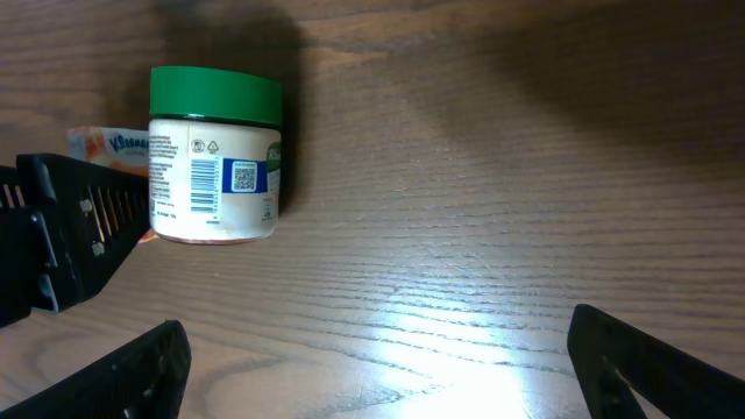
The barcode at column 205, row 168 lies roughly 124 millimeters from the fingertips.
